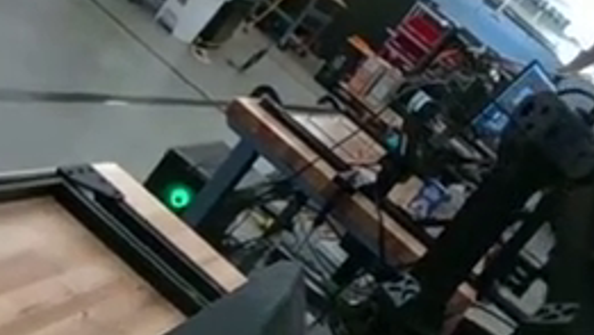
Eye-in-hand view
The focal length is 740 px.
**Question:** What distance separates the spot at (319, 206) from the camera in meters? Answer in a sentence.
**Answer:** It's roughly 1.83 meters from the lens.

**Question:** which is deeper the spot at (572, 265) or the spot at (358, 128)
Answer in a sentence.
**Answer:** I think the spot at (358, 128).

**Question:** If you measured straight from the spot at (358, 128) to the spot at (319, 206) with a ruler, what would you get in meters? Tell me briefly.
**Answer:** Best guess: 0.71 meters.

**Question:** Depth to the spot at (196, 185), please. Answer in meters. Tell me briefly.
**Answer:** About 2.35 meters.

